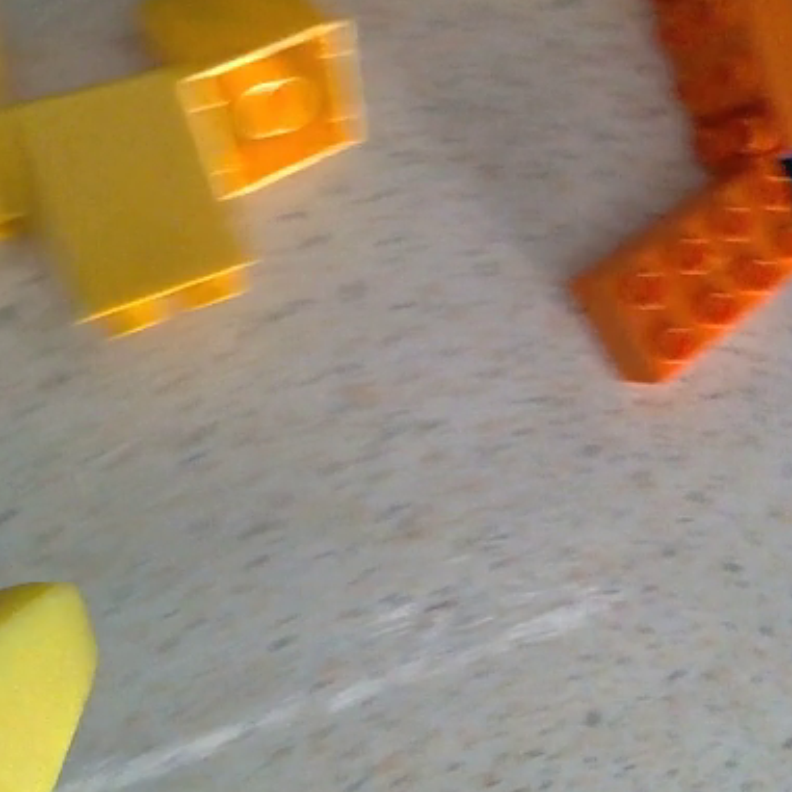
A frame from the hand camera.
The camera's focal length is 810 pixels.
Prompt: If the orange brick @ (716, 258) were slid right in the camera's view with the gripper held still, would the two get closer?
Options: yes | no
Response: no

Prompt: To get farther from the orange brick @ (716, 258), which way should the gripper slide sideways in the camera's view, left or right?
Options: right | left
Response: left

